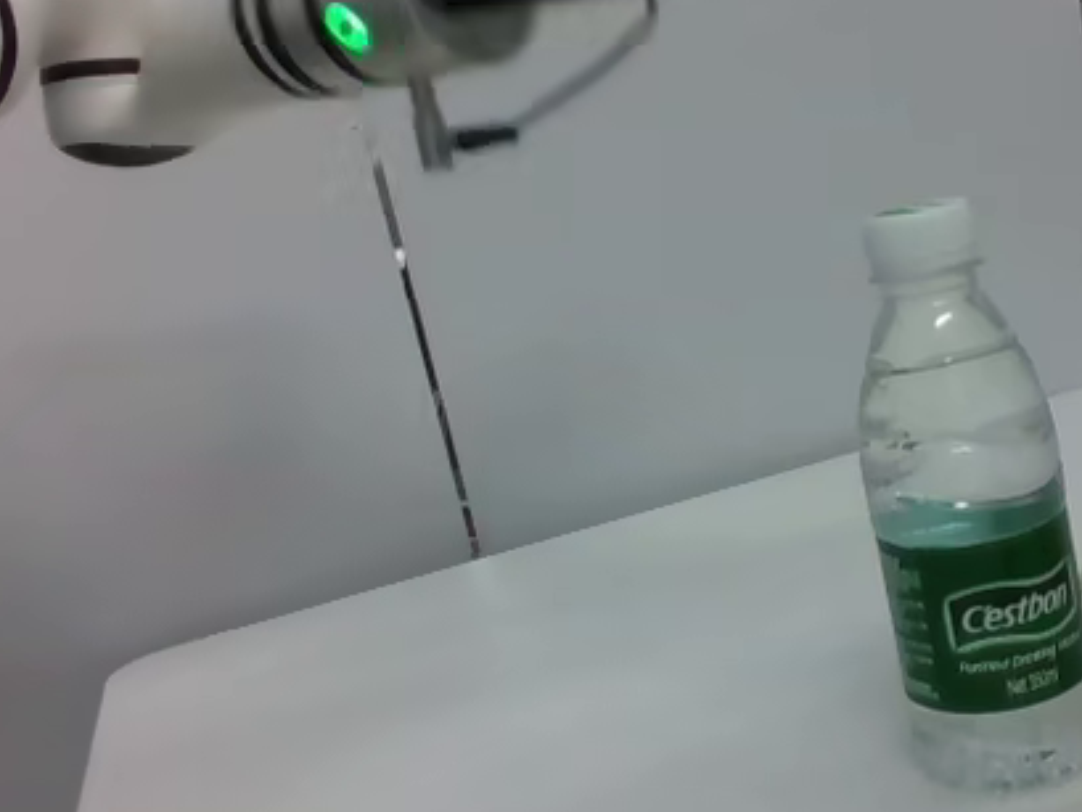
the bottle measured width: 58 mm
